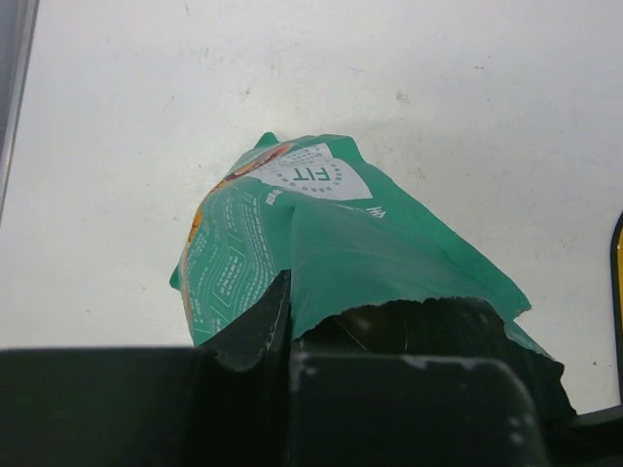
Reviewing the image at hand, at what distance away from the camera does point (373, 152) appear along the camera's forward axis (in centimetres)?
47.6

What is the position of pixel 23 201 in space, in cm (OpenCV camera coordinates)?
(-36.6, -4.6, 48.5)

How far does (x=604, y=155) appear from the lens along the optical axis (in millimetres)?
469

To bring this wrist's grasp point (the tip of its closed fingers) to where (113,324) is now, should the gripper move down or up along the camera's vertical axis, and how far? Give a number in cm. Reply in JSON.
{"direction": "down", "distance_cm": 9.2}

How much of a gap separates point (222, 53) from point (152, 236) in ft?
0.81

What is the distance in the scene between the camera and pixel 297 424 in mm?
30

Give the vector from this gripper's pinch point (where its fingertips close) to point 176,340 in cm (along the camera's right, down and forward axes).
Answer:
(-16.2, 11.1, 33.0)

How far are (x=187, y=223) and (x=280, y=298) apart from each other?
397mm

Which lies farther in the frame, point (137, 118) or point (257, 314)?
point (137, 118)

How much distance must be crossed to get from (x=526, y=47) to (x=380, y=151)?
0.22m

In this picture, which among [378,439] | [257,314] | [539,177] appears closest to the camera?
[378,439]

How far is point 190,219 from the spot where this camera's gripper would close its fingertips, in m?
0.36

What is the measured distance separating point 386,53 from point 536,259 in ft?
1.04

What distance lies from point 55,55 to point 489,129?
55.9 centimetres

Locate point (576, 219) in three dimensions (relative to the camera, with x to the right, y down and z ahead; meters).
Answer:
(0.332, -0.023, 0.470)

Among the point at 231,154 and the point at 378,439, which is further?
the point at 231,154

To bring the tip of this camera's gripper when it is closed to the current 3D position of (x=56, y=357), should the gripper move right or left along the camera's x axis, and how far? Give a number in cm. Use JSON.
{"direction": "left", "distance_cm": 1.7}

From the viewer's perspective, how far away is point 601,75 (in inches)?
18.49

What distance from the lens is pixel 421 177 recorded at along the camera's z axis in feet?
1.56

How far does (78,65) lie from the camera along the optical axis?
485mm

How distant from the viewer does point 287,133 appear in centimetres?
47.9

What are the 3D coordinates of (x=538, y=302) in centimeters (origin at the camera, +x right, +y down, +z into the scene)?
(28.4, 8.0, 47.0)

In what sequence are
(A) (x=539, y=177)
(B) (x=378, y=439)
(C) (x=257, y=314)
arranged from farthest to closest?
(A) (x=539, y=177) → (C) (x=257, y=314) → (B) (x=378, y=439)

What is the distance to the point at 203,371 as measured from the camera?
3.7cm

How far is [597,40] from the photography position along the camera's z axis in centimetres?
47.0

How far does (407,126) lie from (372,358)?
1.578 feet
